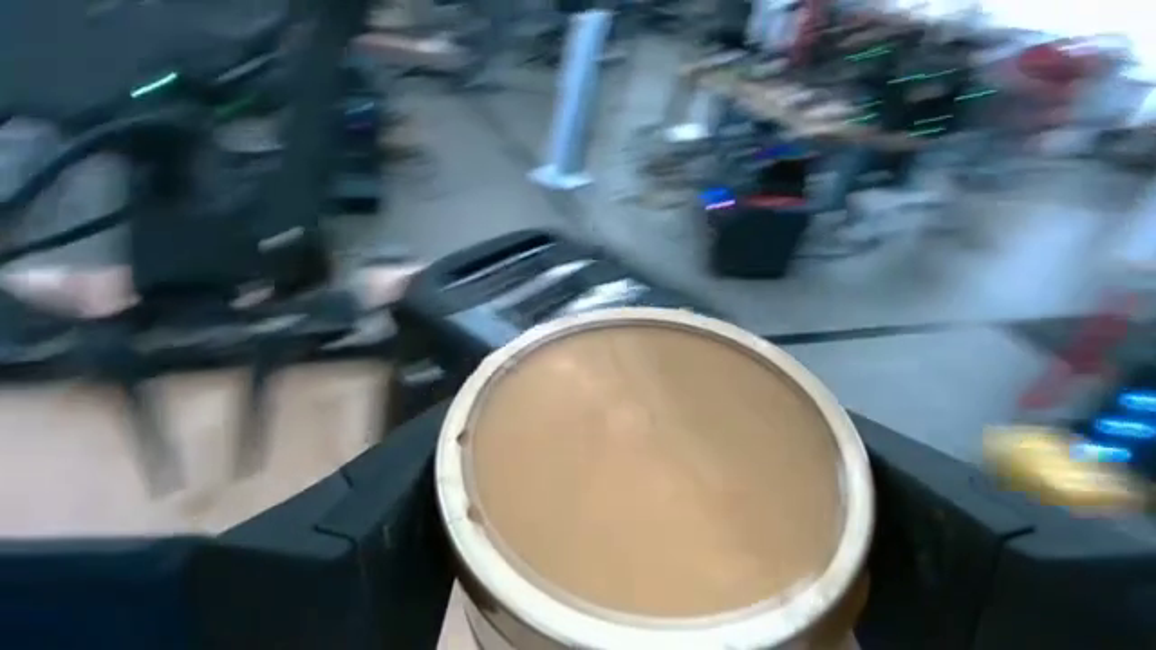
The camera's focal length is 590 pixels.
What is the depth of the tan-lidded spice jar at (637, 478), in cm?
7.8
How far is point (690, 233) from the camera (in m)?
3.125
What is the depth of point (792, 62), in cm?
331.1
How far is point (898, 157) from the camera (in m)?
3.434
